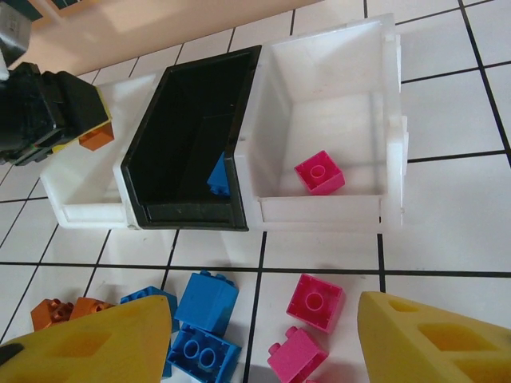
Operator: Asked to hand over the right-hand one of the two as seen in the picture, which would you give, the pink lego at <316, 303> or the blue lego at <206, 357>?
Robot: the pink lego
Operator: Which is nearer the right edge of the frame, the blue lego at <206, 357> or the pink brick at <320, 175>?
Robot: the pink brick
